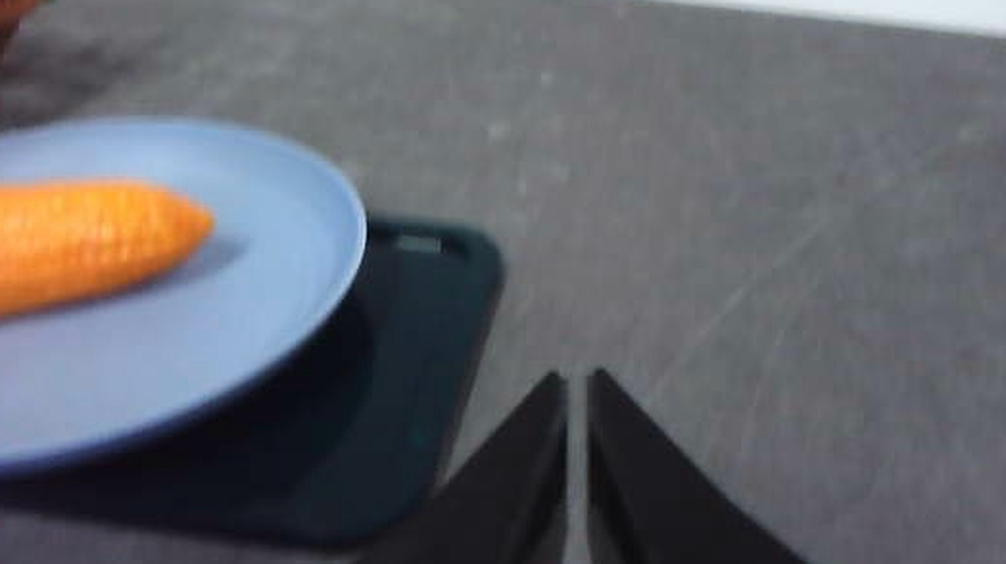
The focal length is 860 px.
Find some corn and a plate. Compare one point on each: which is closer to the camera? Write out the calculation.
Corn: pixel (64, 246), depth ≈ 29.5 cm
Plate: pixel (271, 288), depth ≈ 33.1 cm
Depths: 29.5 < 33.1
Closer to the camera: corn
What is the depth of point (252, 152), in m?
0.385
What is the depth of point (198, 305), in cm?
32.1
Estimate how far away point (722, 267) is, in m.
0.389
